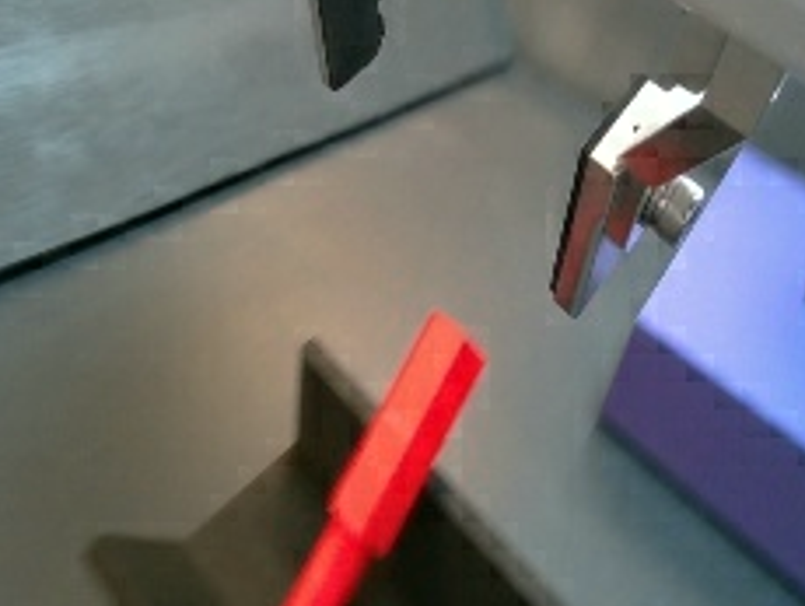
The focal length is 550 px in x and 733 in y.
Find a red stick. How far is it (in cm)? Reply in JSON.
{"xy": [390, 471], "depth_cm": 16.0}
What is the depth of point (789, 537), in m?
0.232
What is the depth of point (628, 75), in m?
0.514
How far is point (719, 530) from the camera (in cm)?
25.2
